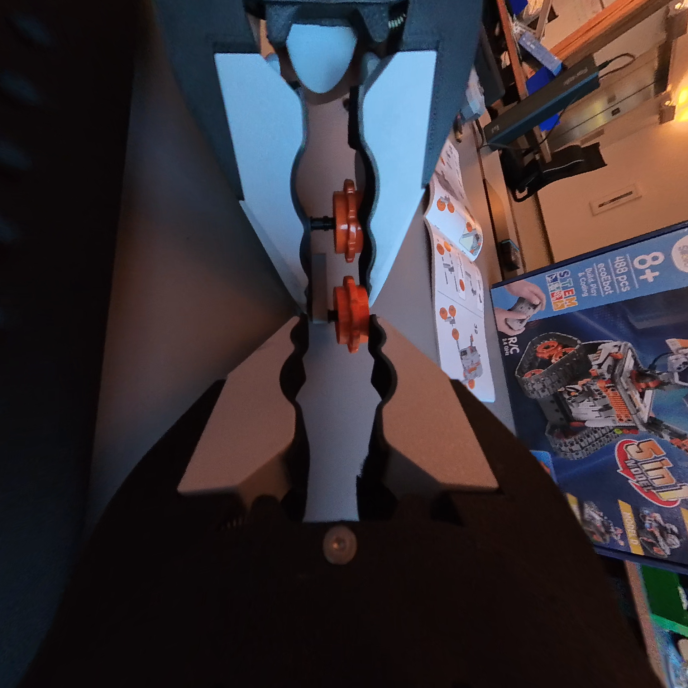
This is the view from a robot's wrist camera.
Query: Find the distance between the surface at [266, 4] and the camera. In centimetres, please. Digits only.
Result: 8.0
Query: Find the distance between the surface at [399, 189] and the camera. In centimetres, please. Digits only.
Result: 11.6
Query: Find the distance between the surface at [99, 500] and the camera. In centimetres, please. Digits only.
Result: 8.8
